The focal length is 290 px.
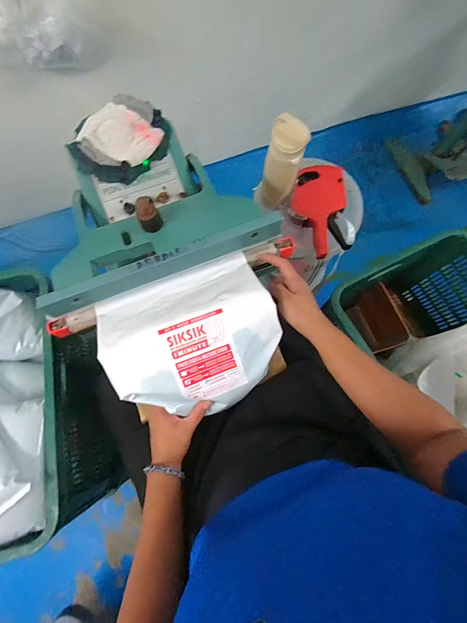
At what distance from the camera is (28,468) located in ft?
1.627

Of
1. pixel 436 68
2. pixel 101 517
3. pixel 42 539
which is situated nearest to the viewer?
pixel 42 539

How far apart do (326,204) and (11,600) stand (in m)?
1.456

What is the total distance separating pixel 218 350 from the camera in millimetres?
418

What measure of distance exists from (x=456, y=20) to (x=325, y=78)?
1.662ft

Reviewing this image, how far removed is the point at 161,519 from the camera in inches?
15.04

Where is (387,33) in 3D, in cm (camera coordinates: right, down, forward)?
(59.6, -107.7, 114.3)

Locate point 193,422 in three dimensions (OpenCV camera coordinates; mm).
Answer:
(-61, 171, 454)

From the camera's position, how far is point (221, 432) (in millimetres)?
497

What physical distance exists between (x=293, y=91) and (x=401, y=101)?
1.631 feet

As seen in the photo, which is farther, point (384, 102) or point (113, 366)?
point (384, 102)

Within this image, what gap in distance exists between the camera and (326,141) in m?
1.531

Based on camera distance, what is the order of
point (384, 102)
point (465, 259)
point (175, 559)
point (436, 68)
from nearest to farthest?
point (175, 559) < point (465, 259) < point (436, 68) < point (384, 102)

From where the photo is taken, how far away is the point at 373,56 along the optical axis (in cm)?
123.4

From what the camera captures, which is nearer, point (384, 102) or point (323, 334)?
point (323, 334)

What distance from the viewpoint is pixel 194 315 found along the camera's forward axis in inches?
16.52

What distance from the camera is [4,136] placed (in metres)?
0.991

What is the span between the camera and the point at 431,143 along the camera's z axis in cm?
139.2

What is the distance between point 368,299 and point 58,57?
1.013 meters

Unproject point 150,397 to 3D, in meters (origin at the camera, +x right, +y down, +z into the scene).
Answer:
(-0.119, 0.123, 0.423)

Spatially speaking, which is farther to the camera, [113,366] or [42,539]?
[42,539]

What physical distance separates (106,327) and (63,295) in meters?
0.071

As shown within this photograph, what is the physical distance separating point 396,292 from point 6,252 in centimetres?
130.8
